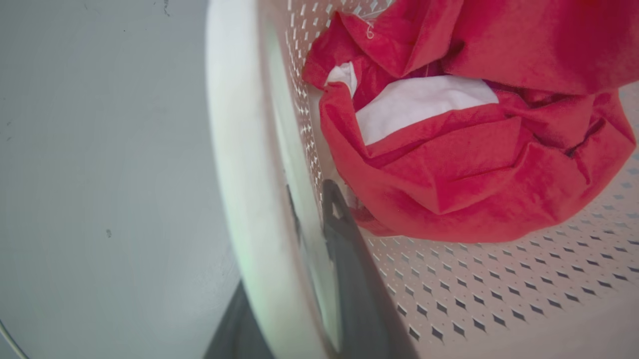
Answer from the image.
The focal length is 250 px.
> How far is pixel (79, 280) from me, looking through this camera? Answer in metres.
0.417
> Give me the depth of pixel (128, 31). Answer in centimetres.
43.1
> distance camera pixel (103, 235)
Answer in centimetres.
42.2
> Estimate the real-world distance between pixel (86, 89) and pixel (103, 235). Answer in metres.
0.267
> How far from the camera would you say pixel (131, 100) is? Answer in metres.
0.428
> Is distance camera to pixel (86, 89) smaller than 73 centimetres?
Yes
